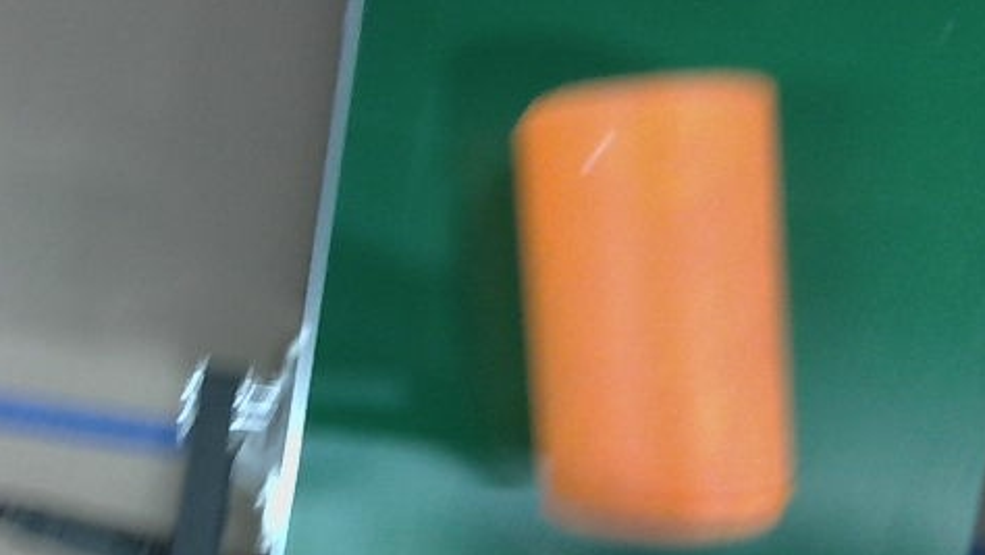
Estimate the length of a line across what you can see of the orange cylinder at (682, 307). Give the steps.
True span: about 4.8 cm
Endpoints: (526, 316), (784, 302)
Apparent span = sqrt((784 - 526)^2 + (316 - 302)^2) = 258 px
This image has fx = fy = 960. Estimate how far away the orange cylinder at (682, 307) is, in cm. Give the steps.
Depth = focal length * true span / apparent span = 960 * 4.8 / 258 = 17.9 cm
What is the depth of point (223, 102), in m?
0.269
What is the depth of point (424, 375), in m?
0.201
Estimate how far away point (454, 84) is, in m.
0.196
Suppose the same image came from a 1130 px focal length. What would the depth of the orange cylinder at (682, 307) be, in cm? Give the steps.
Depth = focal length * true span / apparent span = 1130 * 4.8 / 258 = 21.0 cm
